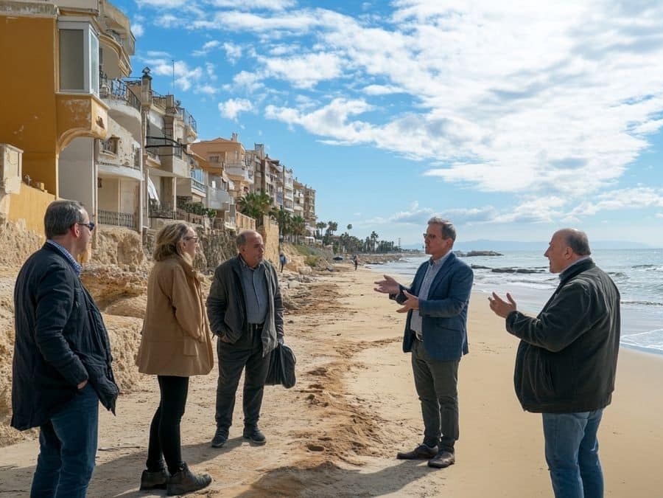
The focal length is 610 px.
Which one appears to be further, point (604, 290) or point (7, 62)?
point (7, 62)

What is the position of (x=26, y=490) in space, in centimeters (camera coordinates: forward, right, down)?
(406, -200, 158)

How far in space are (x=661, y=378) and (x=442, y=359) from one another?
21.3 feet

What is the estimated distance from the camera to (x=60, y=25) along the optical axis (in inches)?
569

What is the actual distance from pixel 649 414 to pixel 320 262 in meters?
64.7

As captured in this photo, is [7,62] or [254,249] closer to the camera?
[254,249]

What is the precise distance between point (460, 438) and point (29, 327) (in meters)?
4.23

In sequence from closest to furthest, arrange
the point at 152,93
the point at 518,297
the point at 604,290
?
the point at 604,290 → the point at 518,297 → the point at 152,93

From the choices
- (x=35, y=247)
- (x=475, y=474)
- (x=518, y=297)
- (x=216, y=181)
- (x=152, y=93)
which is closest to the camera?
(x=475, y=474)

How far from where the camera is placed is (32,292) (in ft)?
9.49

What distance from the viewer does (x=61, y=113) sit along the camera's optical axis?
14.7 meters

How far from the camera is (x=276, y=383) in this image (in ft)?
17.7

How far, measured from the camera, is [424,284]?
16.7ft

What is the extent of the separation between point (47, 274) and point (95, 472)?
2147mm

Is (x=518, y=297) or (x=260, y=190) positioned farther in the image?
(x=260, y=190)

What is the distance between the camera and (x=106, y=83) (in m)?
24.2

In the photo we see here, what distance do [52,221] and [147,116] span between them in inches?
1284

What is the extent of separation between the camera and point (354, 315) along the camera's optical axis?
1900 centimetres

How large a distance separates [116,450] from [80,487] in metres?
2.11

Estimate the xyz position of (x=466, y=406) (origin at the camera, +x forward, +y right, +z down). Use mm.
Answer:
(7320, 1640, 1903)

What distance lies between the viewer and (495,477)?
4.80 m

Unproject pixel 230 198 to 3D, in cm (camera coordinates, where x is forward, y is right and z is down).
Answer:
(4917, -811, -402)

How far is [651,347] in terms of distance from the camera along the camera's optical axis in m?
12.7
